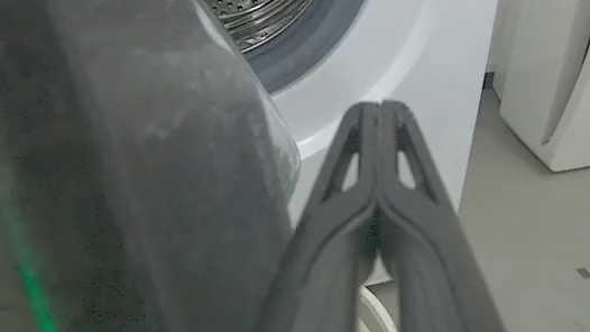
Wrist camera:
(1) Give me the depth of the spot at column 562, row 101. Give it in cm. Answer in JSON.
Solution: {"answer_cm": 90.4}
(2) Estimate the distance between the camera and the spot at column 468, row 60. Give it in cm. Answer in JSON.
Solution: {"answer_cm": 56.3}
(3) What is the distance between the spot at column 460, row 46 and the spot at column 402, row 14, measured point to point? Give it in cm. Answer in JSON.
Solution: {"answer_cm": 7.4}
